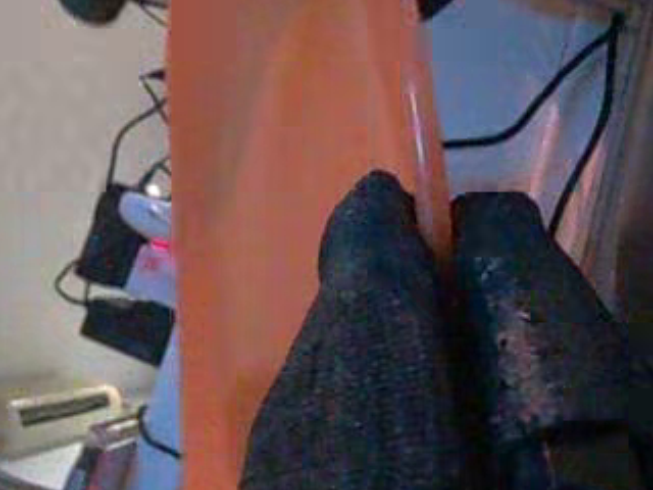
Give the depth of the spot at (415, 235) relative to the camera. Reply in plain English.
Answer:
That's 8.6 cm.
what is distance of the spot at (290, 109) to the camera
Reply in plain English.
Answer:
Roughly 18.7 cm from the viewpoint.
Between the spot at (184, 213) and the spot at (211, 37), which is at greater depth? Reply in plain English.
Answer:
I'd go with the spot at (184, 213).
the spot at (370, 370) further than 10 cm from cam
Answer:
No
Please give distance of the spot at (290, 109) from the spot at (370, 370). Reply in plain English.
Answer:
About 12.9 cm.
